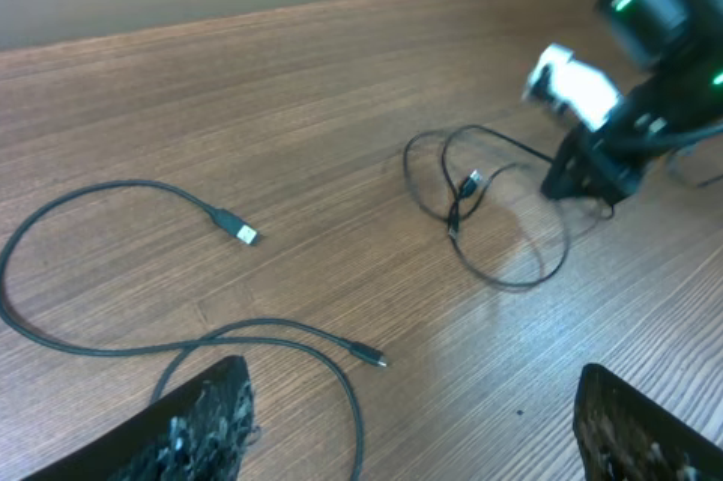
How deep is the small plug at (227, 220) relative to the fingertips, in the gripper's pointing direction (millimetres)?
around 279mm

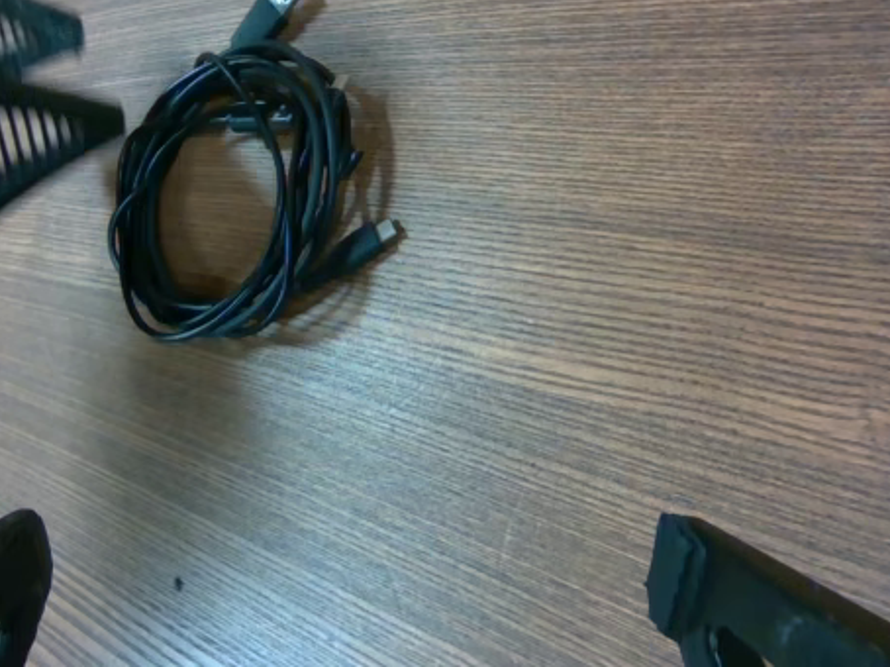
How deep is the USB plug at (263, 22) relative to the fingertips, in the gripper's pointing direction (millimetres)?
around 221mm

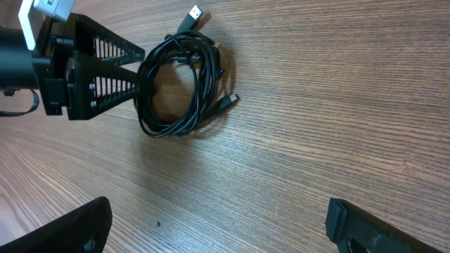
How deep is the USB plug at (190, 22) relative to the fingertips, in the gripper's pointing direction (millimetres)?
around 223mm

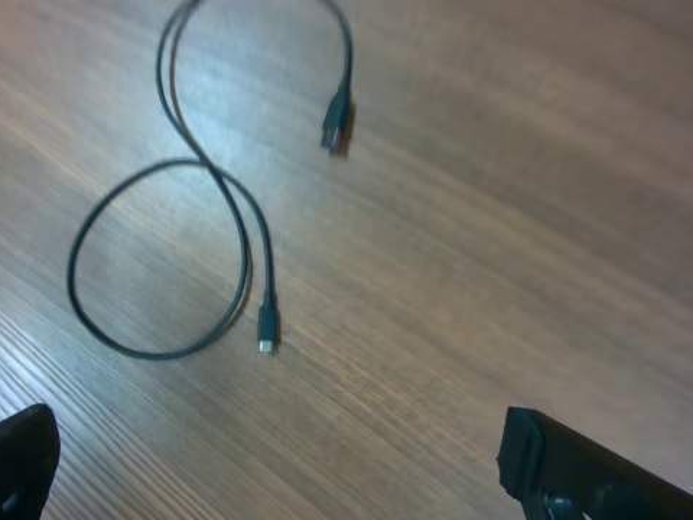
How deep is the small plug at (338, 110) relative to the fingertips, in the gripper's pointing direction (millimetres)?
around 261mm

